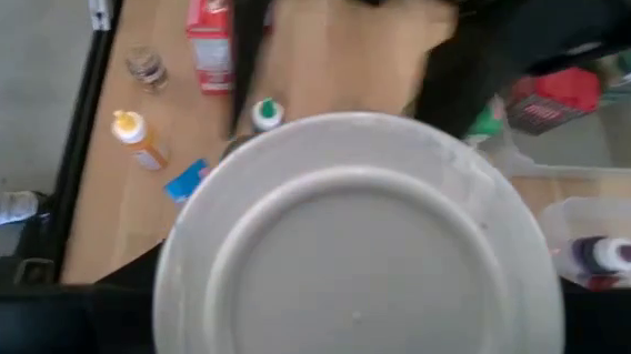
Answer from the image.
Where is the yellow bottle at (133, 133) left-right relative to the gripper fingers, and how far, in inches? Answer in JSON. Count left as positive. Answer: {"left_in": 5.7}
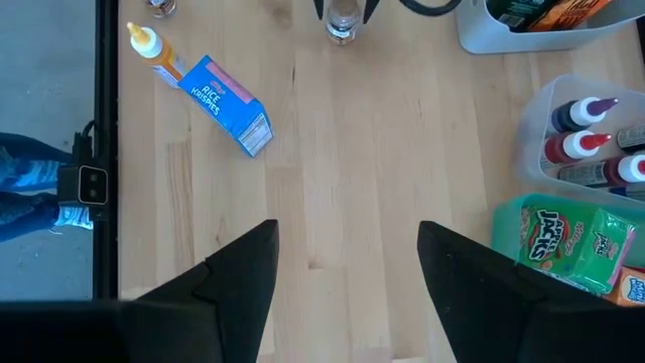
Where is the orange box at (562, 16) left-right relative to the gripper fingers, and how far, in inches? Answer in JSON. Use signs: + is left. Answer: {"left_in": -10.9}
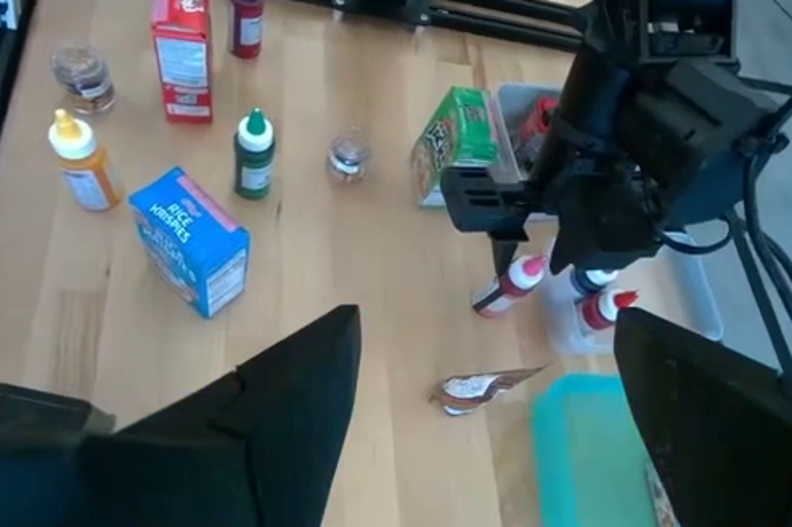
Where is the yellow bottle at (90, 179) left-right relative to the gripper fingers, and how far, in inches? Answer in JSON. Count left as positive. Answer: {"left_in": 11.5}
